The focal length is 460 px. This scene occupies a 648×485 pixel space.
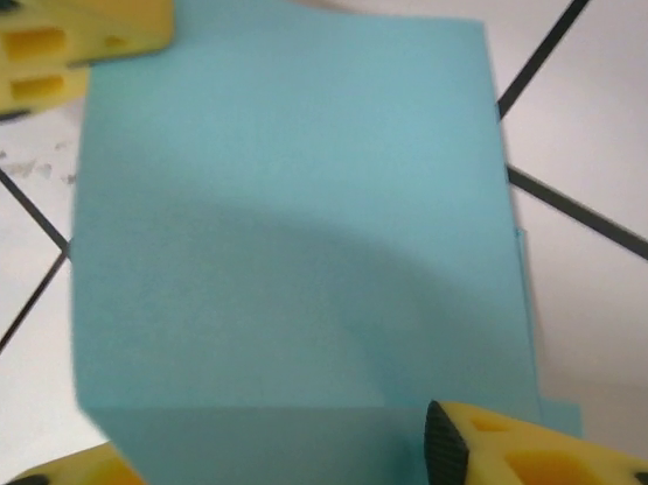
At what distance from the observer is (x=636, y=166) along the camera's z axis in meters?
0.106

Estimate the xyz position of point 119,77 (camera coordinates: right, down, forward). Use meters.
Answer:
(-0.042, -0.034, 0.095)

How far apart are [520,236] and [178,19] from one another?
9.4 cm

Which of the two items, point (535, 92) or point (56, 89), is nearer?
point (56, 89)

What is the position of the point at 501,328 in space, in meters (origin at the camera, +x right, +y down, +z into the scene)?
(0.041, 0.020, 0.105)

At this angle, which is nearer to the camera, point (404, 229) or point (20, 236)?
point (404, 229)

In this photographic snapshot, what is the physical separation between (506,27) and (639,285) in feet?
0.245

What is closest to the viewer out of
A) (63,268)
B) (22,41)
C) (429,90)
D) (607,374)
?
(22,41)

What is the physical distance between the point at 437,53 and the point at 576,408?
0.096m

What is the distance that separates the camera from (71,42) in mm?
82

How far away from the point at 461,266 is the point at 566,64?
0.059 metres

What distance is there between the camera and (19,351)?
0.164 m

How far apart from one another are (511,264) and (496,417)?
0.138 feet

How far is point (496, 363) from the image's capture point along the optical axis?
0.102m

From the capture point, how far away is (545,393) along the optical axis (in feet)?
0.333

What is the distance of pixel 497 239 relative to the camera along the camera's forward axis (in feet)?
0.364

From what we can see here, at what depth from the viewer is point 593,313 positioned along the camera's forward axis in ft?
0.334

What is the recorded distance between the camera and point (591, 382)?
9.9 cm

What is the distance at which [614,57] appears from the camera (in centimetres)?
11.3

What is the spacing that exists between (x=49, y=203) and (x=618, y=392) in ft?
0.627

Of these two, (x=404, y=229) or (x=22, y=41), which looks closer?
(x=22, y=41)

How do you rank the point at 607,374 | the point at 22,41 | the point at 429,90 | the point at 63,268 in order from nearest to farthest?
1. the point at 22,41
2. the point at 607,374
3. the point at 429,90
4. the point at 63,268

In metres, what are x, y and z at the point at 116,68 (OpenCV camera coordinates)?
(-0.043, -0.036, 0.095)
